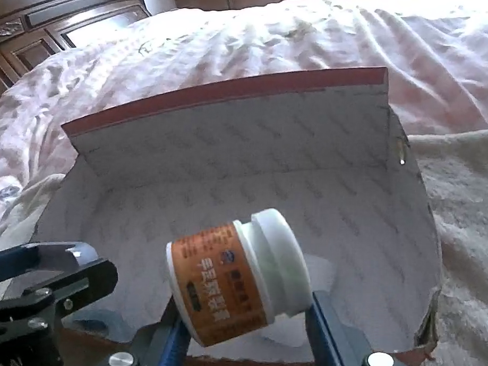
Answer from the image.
**is the orange label @ (220, 294) thinner than 0.0089 m across
Format: JSON**
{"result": false}

**How long would the orange label @ (220, 294) be if I held it up to a ruler in m? Format: JSON**
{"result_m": 0.035}

